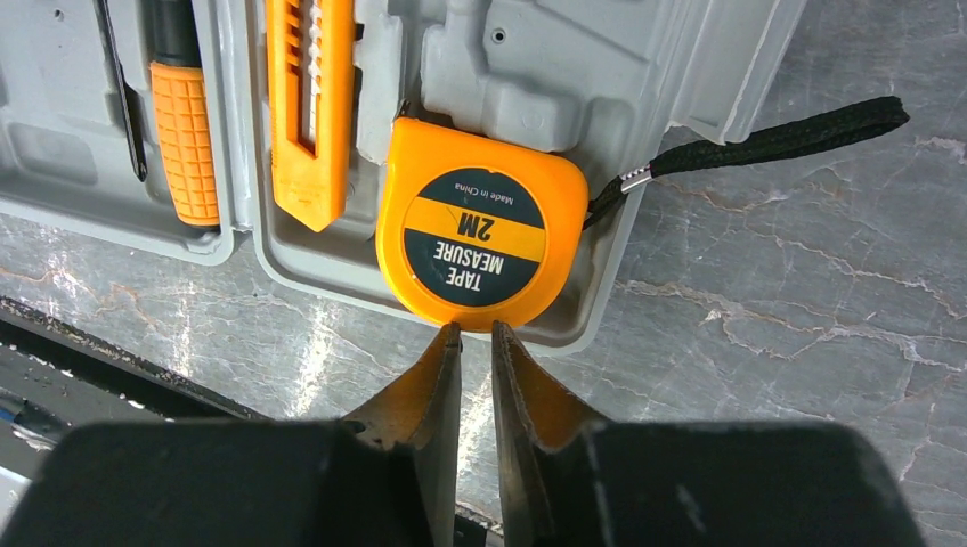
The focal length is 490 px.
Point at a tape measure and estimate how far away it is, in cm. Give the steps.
Position in the image: (485, 198)
Opposite edges: (381, 210), (573, 260)
Apparent size = √((573 - 381)² + (260 - 210)²) = 198 px
True size ≈ 5.4 cm
Distance from the camera = focal length × true size / apparent size = 490 × 5.4 / 198 = 13.4 cm
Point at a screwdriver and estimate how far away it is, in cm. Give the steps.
Position in the image: (179, 113)
Opposite edges: (157, 116), (206, 110)
Apparent size = √((206 - 157)² + (116 - 110)²) = 49 px
True size ≈ 1.5 cm
Distance from the camera = focal length × true size / apparent size = 490 × 1.5 / 49 = 15.0 cm
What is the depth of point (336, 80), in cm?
14.0
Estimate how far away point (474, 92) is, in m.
0.142
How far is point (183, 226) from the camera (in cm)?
18.2
